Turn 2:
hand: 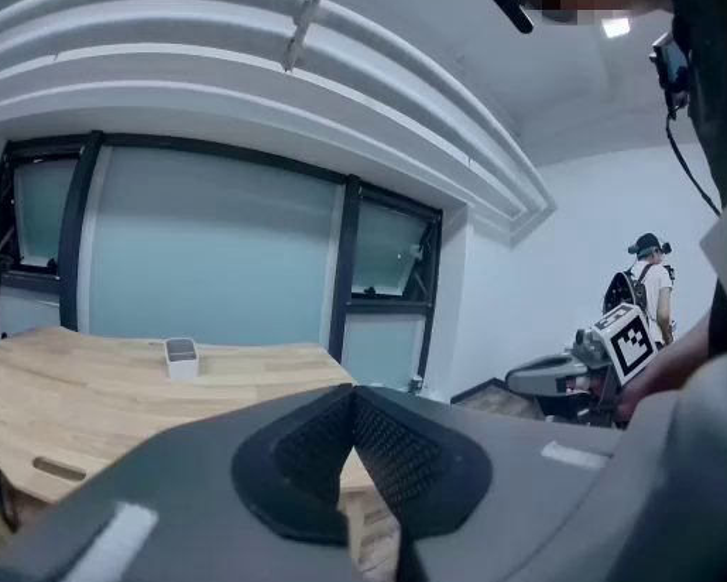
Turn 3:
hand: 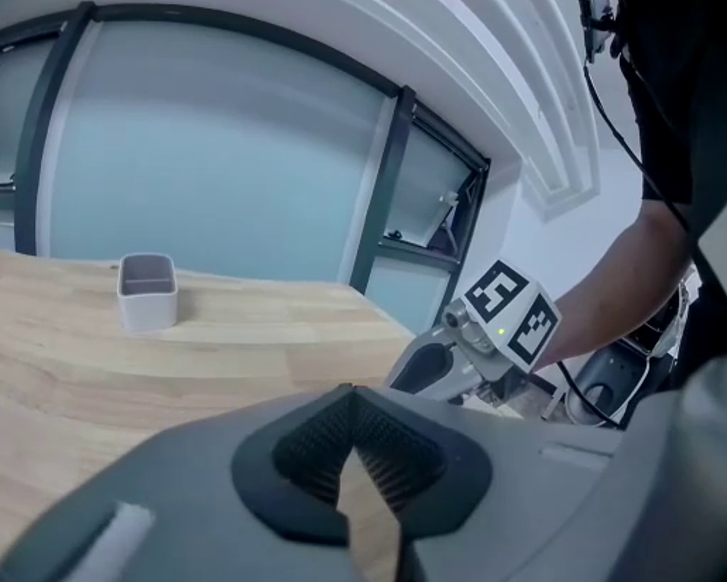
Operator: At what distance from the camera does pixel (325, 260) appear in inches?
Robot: approximately 45.9 inches
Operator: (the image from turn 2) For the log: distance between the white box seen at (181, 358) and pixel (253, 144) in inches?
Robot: approximately 47.5 inches
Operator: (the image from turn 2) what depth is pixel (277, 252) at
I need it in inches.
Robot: approximately 50.8 inches
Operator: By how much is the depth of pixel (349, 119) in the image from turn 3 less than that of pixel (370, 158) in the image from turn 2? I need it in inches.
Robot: 10.4 inches
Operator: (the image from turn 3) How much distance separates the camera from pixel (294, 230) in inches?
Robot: approximately 39.7 inches
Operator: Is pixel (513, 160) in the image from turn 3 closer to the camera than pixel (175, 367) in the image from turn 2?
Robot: no
